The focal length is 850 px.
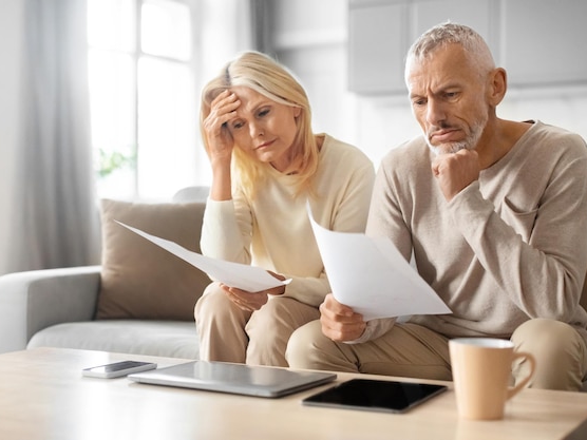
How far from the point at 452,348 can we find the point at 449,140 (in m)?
0.69

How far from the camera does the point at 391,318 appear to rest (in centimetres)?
175

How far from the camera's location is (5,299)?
2.65m

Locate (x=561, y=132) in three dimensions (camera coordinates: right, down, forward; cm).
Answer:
(54, -18, 171)

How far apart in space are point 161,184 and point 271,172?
104 inches

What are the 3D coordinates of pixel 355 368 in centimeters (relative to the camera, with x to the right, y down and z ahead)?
(13, 30, 173)

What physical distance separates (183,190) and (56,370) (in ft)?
5.14

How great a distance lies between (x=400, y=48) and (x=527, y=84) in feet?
2.39

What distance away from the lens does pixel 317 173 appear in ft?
7.01

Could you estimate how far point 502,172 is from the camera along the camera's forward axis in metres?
1.72

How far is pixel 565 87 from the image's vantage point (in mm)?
4618

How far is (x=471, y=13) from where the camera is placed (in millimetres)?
4616

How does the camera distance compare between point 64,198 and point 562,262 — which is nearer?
point 562,262

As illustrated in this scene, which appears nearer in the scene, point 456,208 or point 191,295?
point 456,208

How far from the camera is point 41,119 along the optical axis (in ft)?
11.8

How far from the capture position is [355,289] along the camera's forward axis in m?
1.44

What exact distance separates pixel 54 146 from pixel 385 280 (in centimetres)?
262

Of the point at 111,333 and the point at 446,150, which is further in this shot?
the point at 111,333

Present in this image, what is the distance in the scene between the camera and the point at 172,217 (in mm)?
2836

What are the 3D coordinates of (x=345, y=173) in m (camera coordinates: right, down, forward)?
(0.13, -0.12, 2.12)

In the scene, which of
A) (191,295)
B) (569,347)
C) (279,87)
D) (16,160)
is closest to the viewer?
(569,347)

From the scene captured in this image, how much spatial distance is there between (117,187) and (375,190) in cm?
267

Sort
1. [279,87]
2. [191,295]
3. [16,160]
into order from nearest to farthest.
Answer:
[279,87]
[191,295]
[16,160]
